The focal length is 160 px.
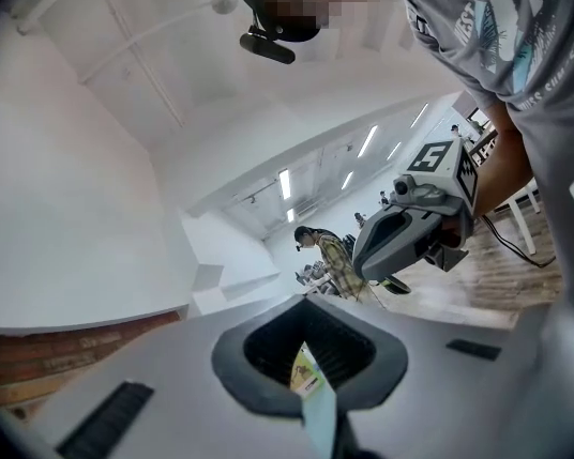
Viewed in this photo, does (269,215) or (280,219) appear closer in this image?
(269,215)

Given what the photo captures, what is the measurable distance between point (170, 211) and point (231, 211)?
7.486ft

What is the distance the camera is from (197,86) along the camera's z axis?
134.8cm

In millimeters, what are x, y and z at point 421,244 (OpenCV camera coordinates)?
(133, 17, 131)

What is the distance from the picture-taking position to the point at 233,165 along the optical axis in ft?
4.560

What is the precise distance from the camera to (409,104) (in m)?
1.612

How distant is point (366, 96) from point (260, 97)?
131.7cm

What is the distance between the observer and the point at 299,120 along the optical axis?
4.800ft

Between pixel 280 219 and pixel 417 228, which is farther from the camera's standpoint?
pixel 280 219

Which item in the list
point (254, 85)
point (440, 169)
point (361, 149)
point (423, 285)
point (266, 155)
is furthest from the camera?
point (361, 149)

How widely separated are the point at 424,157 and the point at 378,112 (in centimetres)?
215.0

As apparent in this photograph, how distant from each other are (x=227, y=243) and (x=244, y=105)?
1.959m

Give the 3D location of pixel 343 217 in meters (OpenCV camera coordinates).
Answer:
(1.808, -0.374, 5.008)

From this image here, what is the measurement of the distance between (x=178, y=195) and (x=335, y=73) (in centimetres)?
249.4

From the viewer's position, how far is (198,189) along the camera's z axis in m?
1.364

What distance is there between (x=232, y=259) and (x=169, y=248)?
4.061 ft

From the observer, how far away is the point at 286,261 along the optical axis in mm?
5008

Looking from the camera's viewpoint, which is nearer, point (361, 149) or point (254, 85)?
point (254, 85)

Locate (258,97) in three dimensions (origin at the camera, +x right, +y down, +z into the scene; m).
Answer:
(-0.365, -1.516, 1.552)

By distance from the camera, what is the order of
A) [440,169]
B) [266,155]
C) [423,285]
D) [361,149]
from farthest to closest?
[361,149]
[423,285]
[266,155]
[440,169]

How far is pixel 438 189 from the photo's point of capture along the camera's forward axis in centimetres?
12.9

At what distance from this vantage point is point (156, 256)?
98.0cm

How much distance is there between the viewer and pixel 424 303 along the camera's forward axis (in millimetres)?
1515
